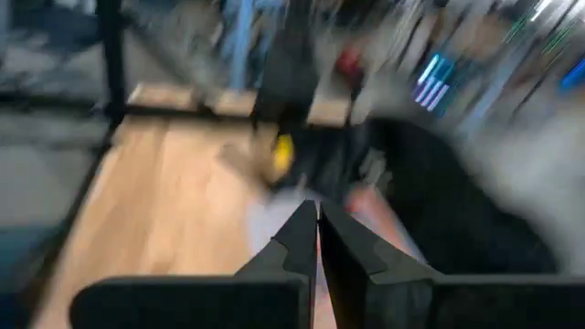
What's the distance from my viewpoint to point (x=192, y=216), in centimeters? 47.5
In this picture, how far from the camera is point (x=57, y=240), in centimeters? 36.9
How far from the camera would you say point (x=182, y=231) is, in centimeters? 44.6
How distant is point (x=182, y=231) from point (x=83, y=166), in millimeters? 229
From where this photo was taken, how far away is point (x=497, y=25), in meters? 2.743
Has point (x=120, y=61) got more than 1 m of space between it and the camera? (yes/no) No.
